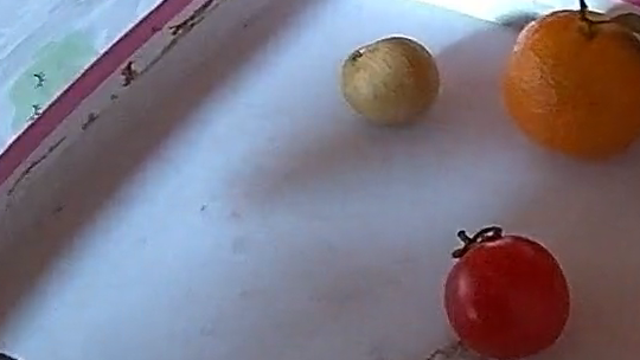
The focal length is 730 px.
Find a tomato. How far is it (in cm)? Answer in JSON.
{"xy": [504, 296], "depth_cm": 15.7}
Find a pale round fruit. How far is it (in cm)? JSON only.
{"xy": [392, 77], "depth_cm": 19.8}
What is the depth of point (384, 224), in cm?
19.8
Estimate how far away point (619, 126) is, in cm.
18.1
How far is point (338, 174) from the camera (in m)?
0.210
